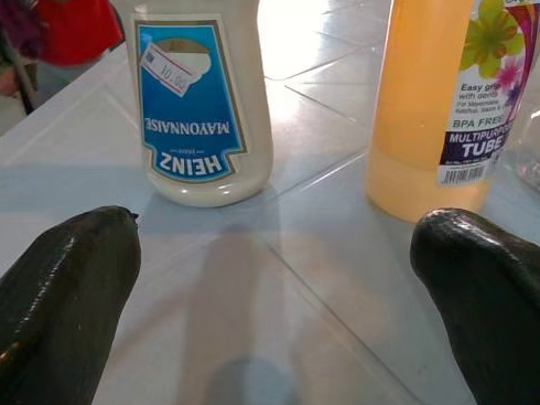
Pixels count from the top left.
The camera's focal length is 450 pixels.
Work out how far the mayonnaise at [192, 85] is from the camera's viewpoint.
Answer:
About 17.1 centimetres from the camera.
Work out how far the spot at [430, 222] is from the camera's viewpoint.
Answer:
About 9.6 centimetres from the camera.
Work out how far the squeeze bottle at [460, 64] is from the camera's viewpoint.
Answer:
About 15.0 centimetres from the camera.
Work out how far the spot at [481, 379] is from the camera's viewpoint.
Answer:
About 8.1 centimetres from the camera.
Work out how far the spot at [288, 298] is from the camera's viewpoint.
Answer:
About 16.8 centimetres from the camera.
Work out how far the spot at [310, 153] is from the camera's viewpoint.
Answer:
About 24.8 centimetres from the camera.
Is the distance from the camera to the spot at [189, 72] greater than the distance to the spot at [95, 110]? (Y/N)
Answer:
N.
